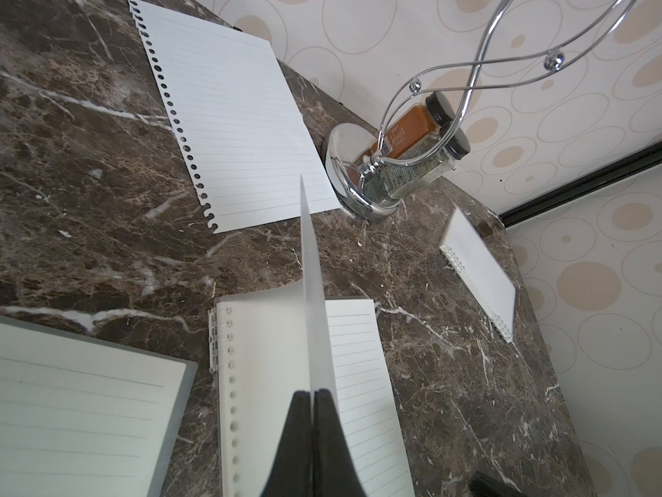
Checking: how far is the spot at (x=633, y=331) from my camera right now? Roughly 0.602 m.
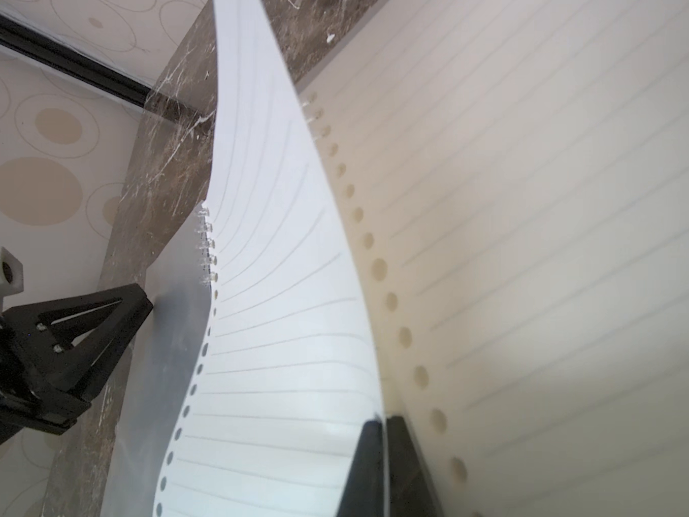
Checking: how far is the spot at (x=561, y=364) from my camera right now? Roughly 0.074 m.
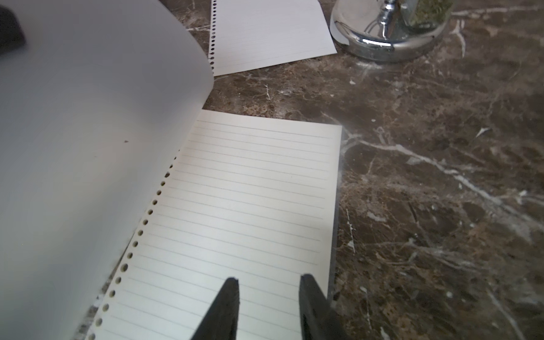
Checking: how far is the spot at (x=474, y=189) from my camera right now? Roughly 0.186 m.
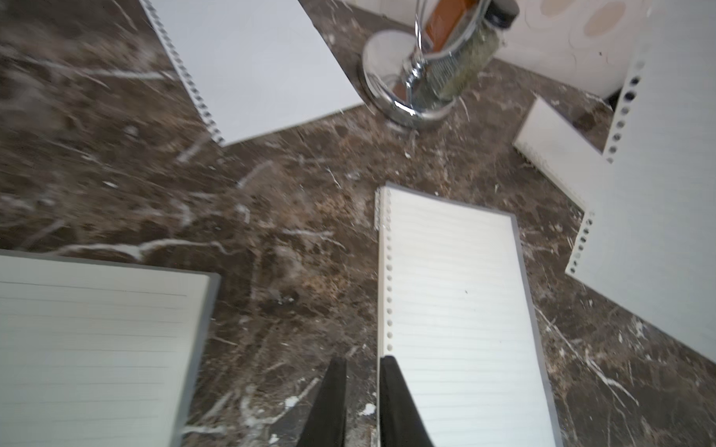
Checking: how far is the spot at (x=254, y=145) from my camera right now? Roughly 0.261 m.
